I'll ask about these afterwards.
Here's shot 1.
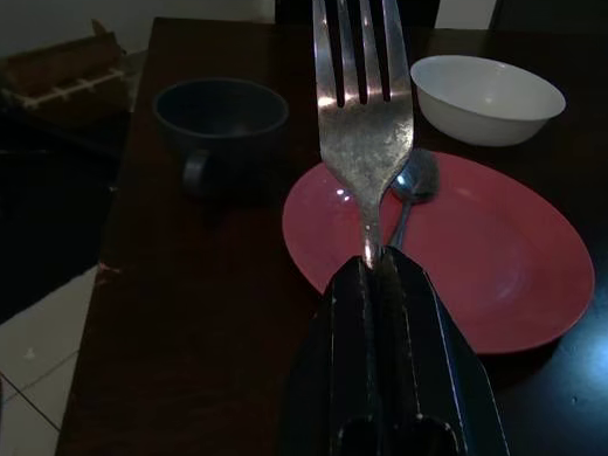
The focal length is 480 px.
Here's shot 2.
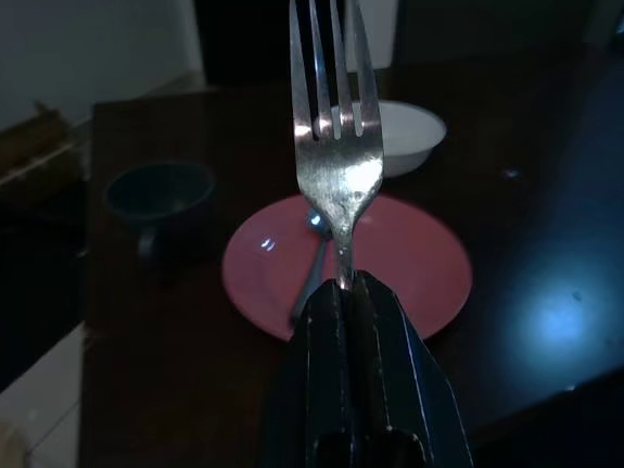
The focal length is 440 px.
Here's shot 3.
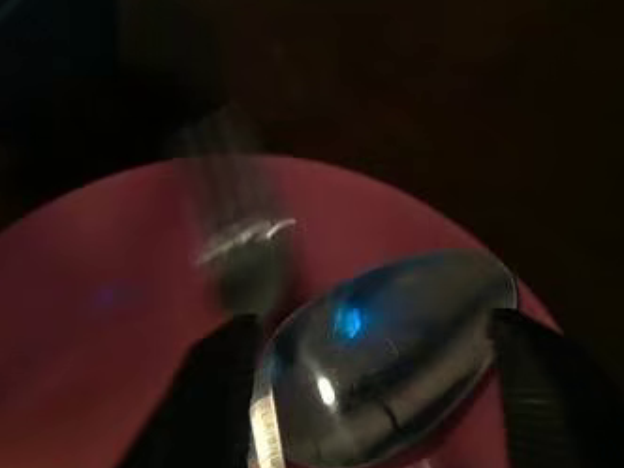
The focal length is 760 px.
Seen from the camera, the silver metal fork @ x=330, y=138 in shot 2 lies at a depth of 0.124 m.
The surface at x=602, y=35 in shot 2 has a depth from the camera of 1.084 m.
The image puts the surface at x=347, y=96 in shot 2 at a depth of 0.127 m.
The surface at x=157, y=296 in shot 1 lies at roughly 0.276 m from the camera.
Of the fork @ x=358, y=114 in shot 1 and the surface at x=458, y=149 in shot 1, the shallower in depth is the fork @ x=358, y=114 in shot 1.
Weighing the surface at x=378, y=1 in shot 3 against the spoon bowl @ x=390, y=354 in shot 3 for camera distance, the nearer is the spoon bowl @ x=390, y=354 in shot 3.
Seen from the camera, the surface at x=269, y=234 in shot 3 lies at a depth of 0.196 m.
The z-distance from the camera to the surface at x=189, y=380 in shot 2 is 0.297 m.
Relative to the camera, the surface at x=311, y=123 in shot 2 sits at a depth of 0.126 m.
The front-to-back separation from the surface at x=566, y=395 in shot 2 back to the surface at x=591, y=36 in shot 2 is 0.789 m.
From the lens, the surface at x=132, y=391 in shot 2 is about 0.293 m away.
